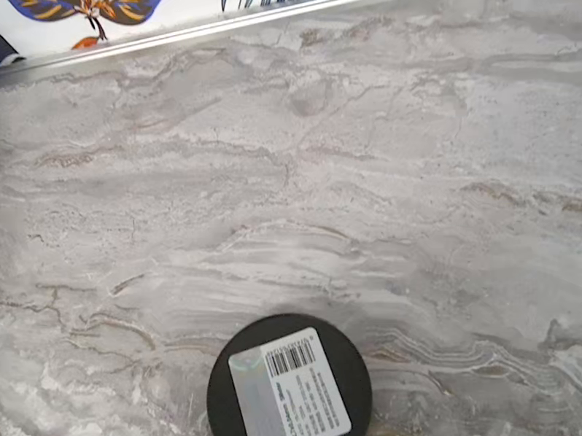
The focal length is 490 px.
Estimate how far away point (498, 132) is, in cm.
32.2
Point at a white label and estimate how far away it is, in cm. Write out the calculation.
Pixel: (283, 379)
Edge pixels: (241, 411), (333, 378)
Apparent span = √((333 - 241)² + (411 - 378)²) = 98 px
True span ≈ 4.9 cm
Depth = focal length · true span / apparent span = 490 · 4.9 / 98 = 24.5 cm
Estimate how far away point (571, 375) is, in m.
0.25
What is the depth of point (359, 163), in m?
0.33
